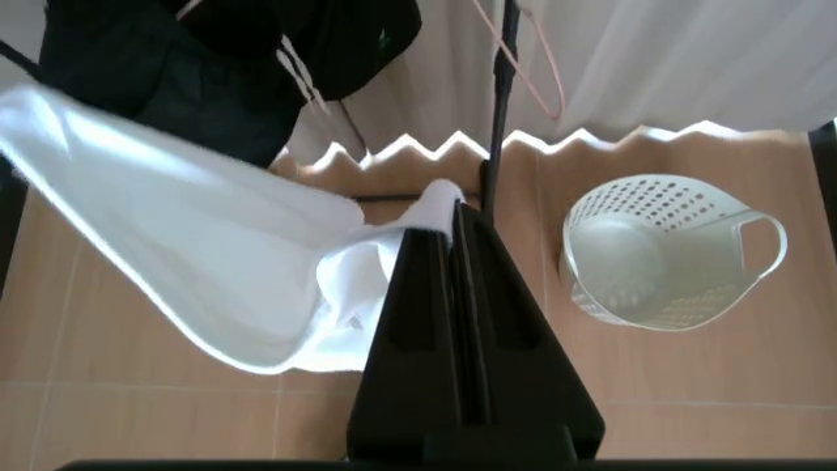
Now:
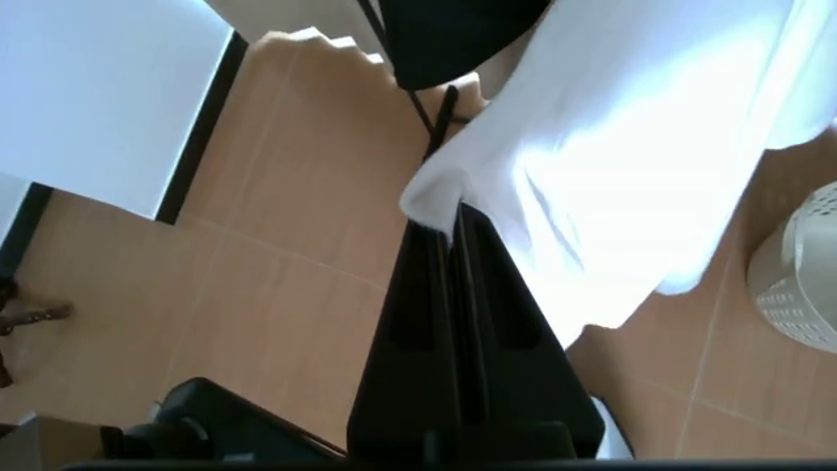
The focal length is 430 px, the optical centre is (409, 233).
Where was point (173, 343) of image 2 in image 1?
out of view
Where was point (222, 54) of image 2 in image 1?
out of view
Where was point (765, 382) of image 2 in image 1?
[600, 364]
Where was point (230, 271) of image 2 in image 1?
[64, 433]
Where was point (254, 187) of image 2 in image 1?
[75, 327]
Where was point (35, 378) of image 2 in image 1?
out of view
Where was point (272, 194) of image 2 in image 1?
[99, 328]
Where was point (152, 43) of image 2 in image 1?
out of view
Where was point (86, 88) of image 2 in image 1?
out of view
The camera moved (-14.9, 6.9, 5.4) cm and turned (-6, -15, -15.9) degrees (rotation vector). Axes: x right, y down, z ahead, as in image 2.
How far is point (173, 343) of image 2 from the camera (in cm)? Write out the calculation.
Match in image 1: out of view, so can't triangulate
Depth ≈ 161.5 cm
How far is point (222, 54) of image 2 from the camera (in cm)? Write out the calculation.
Match in image 1: out of view, so can't triangulate
Depth ≈ 183.3 cm
